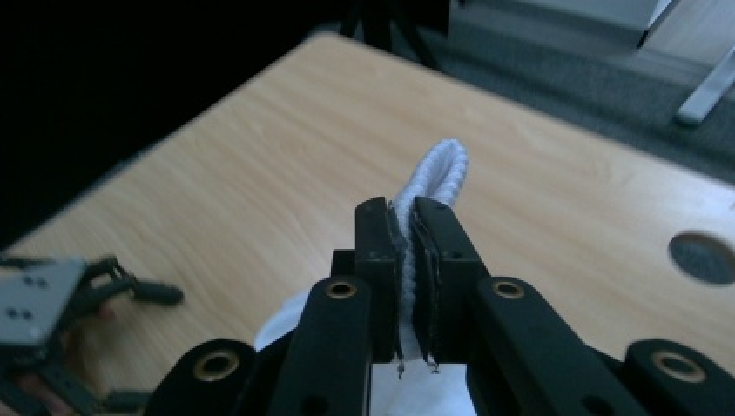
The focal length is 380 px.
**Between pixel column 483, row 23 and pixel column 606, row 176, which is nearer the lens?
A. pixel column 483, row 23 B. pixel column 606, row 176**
B

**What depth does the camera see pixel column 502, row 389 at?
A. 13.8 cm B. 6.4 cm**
B

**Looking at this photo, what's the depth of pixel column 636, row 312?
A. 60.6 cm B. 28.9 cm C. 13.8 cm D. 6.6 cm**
B

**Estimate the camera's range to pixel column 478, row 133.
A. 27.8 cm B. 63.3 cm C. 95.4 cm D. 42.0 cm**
D

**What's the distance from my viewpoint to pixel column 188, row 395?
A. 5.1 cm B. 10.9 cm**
A

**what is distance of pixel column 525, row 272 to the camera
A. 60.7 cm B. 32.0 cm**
B

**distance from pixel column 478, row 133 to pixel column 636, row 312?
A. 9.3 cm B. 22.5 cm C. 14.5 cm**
B

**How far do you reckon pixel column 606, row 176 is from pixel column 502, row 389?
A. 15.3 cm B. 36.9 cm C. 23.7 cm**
B

